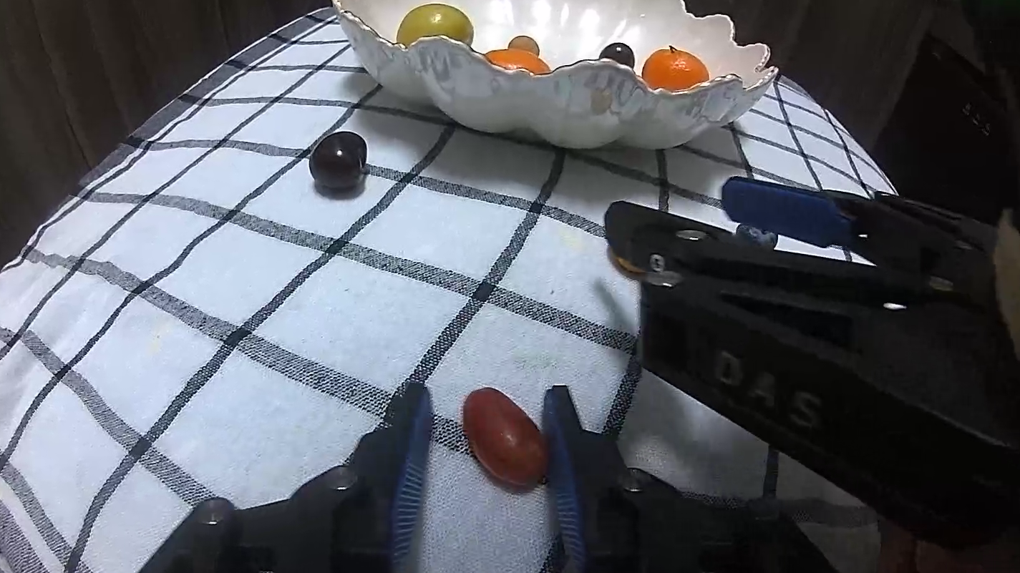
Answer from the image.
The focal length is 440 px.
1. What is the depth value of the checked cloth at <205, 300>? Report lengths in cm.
About 14.6 cm.
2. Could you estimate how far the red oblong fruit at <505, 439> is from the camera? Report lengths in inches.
About 4.3 in.
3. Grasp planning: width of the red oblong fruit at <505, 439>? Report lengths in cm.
About 1.9 cm.
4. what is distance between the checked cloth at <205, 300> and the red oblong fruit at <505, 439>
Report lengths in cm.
About 12.5 cm.
